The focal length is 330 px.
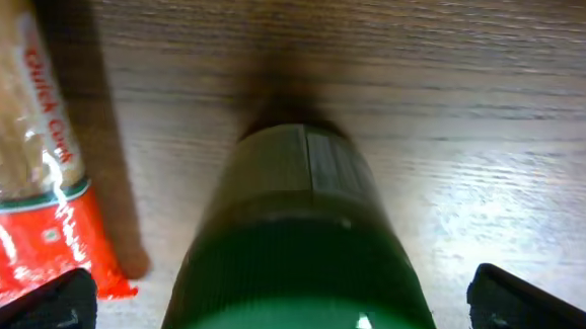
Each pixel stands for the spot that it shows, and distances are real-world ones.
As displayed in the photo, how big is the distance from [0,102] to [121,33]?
0.135ft

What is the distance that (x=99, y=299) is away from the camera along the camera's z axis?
6.8cm

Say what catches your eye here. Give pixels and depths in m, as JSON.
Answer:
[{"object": "pasta packet", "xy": [38, 190], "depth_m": 0.116}, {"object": "ungrasped green-lidded jar", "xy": [302, 232], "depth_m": 0.068}]

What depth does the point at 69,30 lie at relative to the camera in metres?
0.114

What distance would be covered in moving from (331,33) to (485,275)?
0.295 feet

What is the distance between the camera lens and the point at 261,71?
12.0 cm

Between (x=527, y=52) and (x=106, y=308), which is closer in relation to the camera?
(x=106, y=308)

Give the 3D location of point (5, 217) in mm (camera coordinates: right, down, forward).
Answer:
(-100, 18, 116)

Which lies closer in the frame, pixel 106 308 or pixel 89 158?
pixel 106 308

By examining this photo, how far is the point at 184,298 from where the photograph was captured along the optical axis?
0.066 m

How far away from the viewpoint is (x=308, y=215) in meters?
0.073

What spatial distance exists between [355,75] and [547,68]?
0.071 metres

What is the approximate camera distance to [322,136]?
0.401 feet

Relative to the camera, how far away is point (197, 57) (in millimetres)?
118

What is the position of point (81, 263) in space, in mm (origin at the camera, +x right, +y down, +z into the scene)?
(-87, 41, 136)

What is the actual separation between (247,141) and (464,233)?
0.371 ft

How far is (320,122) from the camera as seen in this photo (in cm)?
12.9

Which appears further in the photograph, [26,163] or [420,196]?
[420,196]
